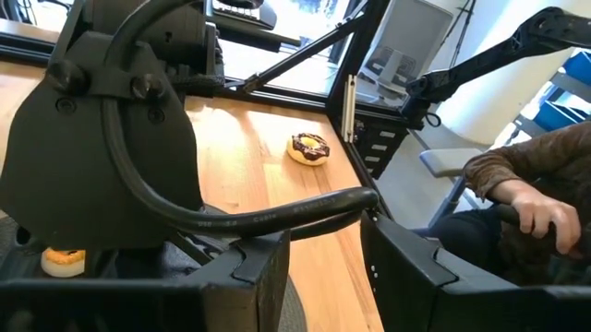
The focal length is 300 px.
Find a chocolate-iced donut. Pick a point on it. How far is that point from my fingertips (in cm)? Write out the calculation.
Where the fingertips would meet: at (325, 221), depth ≈ 11.0 cm
Chocolate-iced donut: at (308, 150), depth ≈ 55.2 cm
Forward = object depth − fingertip depth = 55.2 − 11.0 = 44.2 cm
Right of the fingertips ≈ 1.0 cm
Down from the fingertips ≈ -5.3 cm
Distance = √(forward² + right² + down²) = √(44.2² + 1.0² + (-5.3)²) = 44.5 cm
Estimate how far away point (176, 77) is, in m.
0.180
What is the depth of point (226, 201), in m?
0.435
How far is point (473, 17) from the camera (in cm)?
258.7
